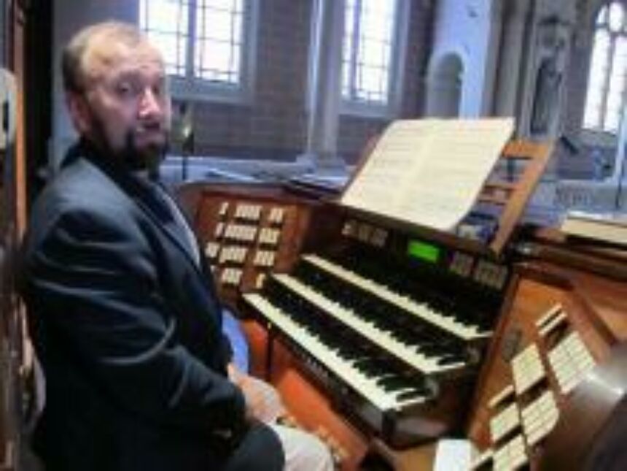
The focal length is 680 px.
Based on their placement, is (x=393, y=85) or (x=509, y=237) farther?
(x=393, y=85)

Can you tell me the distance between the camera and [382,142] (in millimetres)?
2434

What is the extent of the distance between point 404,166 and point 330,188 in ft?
2.06

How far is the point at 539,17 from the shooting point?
9.73 metres

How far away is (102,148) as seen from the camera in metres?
1.35

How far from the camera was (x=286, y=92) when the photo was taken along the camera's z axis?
9.77 meters

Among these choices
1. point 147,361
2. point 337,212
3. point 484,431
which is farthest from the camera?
point 337,212

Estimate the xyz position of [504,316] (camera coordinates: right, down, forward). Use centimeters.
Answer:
(48, 20, 170)

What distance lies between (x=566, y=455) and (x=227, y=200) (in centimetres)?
209

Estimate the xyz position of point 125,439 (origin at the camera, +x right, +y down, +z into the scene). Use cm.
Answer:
(-35, 39, 128)

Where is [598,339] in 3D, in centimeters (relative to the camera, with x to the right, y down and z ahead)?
(50, 18, 118)

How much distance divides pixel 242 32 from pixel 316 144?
3.17 meters

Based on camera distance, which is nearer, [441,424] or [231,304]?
[441,424]

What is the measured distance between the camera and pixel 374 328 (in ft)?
6.71

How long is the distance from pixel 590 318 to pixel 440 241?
786 mm

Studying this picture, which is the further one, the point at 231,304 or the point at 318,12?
the point at 318,12

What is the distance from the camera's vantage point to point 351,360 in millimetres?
1990

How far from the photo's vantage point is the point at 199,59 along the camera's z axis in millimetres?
9039

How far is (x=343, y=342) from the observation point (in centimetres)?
211

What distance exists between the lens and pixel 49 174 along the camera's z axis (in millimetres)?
3426

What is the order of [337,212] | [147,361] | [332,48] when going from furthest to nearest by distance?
[332,48], [337,212], [147,361]

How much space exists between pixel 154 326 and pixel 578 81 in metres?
12.0

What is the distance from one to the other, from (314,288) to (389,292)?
1.25ft
